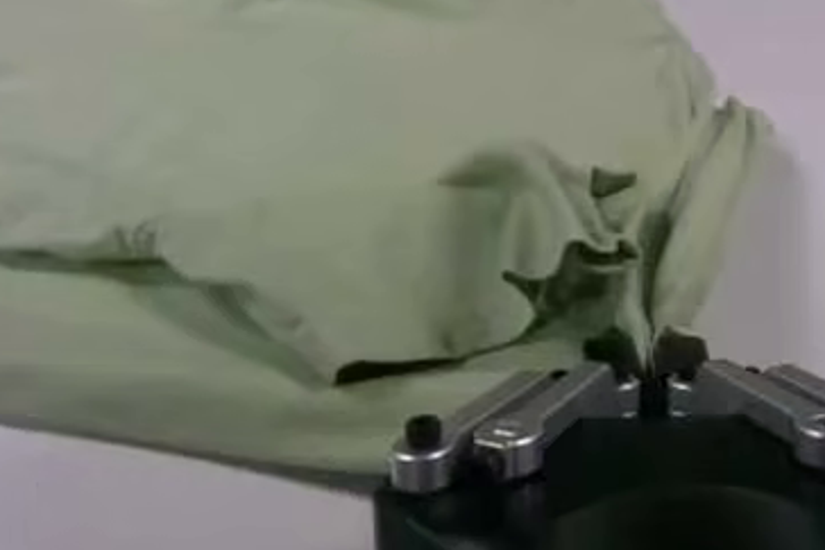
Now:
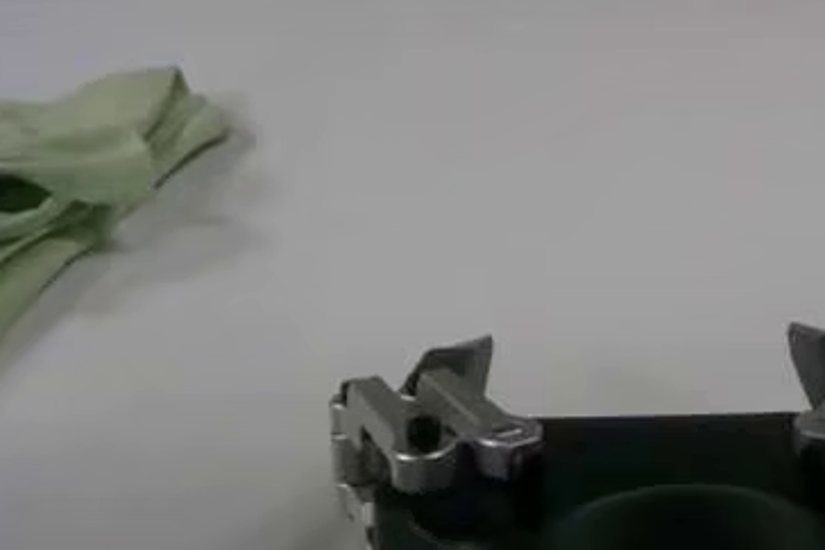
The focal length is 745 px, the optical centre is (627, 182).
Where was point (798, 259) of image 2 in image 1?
out of view
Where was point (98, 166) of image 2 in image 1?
moved
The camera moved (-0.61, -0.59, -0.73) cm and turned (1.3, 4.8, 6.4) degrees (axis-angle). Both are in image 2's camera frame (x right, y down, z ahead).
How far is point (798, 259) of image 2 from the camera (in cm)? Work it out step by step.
Same point in image 1: out of view, so can't triangulate
Estimated depth ≈ 33.6 cm
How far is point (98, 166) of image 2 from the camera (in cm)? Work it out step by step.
Same point in image 1: it moved, so can't triangulate
Estimated depth ≈ 27.9 cm
